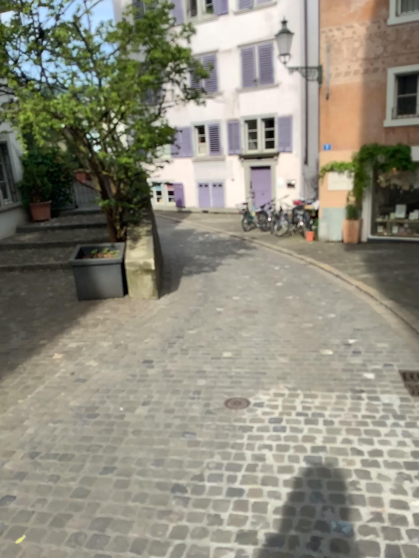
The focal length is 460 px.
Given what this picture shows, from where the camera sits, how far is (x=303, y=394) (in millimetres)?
3291

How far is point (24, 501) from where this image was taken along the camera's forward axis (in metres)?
2.30

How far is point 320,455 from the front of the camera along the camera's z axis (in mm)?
2539

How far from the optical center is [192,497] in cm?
227

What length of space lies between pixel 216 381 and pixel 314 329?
160 cm

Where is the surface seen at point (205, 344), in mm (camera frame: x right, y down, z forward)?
(-34, 702, 4480)

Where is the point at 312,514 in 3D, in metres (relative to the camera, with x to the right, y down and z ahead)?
(0.47, 1.11, 2.10)

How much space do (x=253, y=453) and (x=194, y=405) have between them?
2.32 ft

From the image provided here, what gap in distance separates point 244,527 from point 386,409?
1.40m

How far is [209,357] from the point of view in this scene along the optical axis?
412cm

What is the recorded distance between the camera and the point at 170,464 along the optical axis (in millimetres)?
2541

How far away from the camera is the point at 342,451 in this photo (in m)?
2.57

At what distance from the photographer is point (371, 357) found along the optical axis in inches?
154

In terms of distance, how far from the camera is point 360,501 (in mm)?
2158

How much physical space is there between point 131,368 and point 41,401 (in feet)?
2.61

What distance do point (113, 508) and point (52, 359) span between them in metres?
2.27

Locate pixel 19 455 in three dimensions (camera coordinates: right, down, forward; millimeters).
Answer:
(-1123, 1087, 2715)
